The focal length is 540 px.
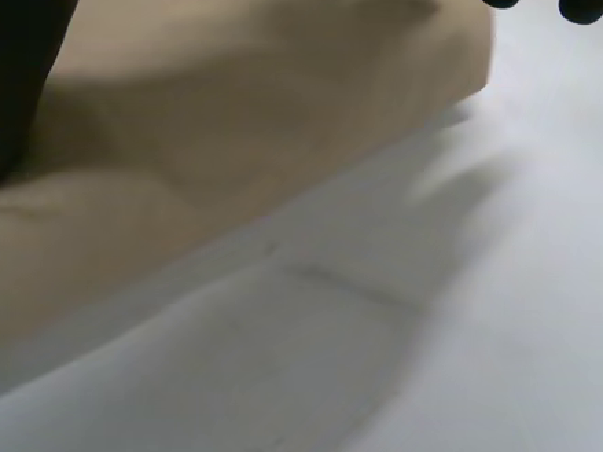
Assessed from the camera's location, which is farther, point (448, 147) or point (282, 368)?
point (448, 147)

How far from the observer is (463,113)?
0.800ft

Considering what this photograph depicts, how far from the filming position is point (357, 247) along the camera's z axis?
0.168 m

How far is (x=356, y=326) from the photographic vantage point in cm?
15.0

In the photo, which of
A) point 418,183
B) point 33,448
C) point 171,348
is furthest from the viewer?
point 418,183

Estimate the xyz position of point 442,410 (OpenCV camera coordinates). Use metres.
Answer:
(0.037, 0.048, 0.143)

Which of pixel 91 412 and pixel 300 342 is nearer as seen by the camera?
pixel 91 412

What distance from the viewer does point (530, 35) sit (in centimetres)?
34.6

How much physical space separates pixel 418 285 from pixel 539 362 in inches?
1.73

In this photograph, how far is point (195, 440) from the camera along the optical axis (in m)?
0.118

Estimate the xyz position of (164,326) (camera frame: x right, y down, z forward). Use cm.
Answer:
(-3.2, 2.3, 13.1)

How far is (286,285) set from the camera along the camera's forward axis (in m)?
0.150

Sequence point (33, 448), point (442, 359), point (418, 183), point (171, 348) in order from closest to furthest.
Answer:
point (33, 448) → point (171, 348) → point (442, 359) → point (418, 183)

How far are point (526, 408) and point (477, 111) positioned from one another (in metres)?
0.145

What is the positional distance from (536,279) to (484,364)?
4.9 cm

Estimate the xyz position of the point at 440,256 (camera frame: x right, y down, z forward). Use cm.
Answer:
(4.6, 1.0, 17.9)

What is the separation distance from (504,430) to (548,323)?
0.047 meters

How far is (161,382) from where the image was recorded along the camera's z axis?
0.122 m

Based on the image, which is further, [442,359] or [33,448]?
[442,359]

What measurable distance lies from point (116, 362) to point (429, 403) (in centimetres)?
7.8

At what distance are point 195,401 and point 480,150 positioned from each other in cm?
16.3

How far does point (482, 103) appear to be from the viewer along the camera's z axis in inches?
10.10

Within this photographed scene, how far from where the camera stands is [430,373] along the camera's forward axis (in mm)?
149
